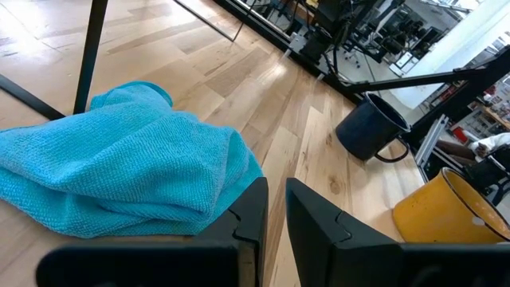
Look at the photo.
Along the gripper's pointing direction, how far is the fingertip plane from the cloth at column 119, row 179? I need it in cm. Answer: 4.5 cm.
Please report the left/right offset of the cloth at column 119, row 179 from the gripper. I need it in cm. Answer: Left: 9.4 cm.
